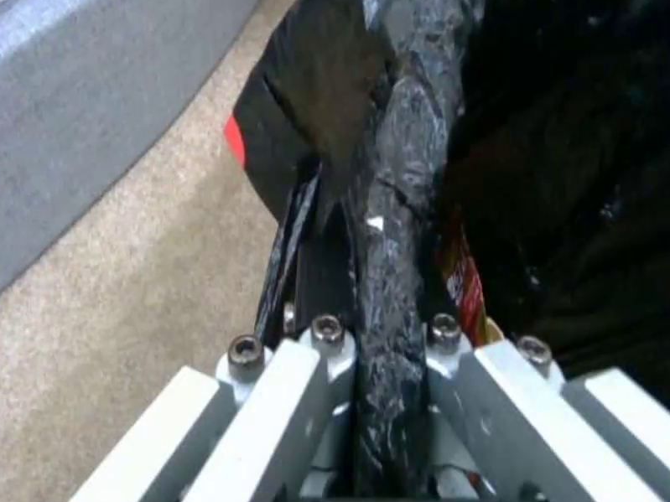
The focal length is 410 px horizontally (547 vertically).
What's the depth to the spot at pixel (277, 178)?
A) 18.6 cm
B) 39.2 cm
C) 8.9 cm
D) 4.2 cm
=> A)
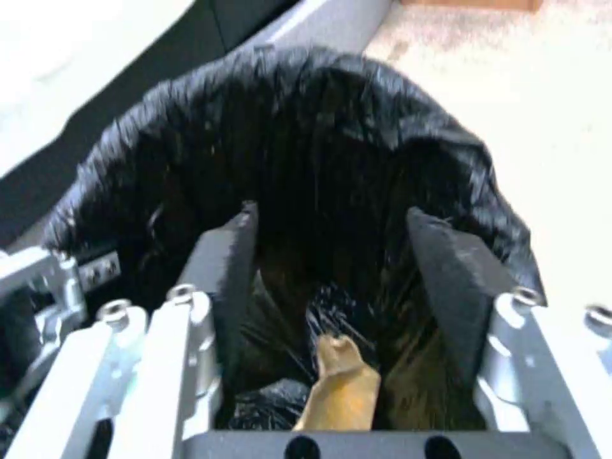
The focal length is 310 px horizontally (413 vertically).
What's the depth to the spot at pixel (530, 41)?
A) 80.2 cm
B) 124.1 cm
C) 192.0 cm
D) 51.8 cm
=> A)
